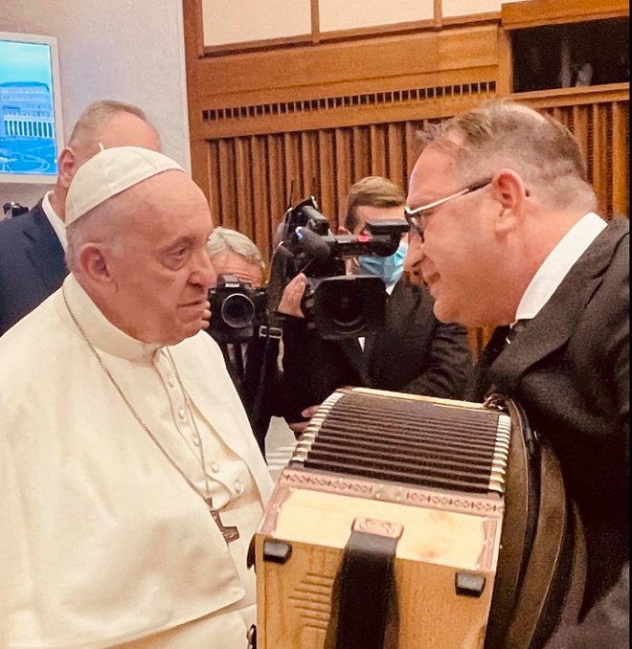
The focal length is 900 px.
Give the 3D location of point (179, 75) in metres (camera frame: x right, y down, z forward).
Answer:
(-0.78, -1.42, 5.12)

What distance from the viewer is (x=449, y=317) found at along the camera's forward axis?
178cm

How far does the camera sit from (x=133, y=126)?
2.79m

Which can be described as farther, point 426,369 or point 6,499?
point 426,369

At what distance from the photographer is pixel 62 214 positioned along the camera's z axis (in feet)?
9.31

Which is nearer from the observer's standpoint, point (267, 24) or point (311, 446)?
point (311, 446)

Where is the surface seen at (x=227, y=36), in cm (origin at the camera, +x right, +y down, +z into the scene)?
(-50, -162, 507)

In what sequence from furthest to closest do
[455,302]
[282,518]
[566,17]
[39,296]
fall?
[566,17], [39,296], [455,302], [282,518]

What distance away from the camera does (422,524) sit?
1235mm

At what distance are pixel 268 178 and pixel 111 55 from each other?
1154mm

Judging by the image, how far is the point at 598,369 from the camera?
1245 mm

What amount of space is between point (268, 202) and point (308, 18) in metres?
1.02

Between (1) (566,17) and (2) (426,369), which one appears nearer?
(2) (426,369)

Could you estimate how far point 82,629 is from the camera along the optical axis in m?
1.75

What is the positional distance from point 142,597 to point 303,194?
3.42 metres

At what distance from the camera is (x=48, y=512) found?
1804mm

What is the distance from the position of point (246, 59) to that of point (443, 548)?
4.26 meters

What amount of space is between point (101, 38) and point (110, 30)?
0.07 m

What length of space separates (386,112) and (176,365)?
289 centimetres

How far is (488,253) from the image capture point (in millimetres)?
1672

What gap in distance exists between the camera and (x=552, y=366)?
1.38 m

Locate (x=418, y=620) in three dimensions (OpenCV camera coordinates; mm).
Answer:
(140, 402, 1218)

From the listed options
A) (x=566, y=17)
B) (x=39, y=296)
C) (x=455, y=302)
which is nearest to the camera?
(x=455, y=302)
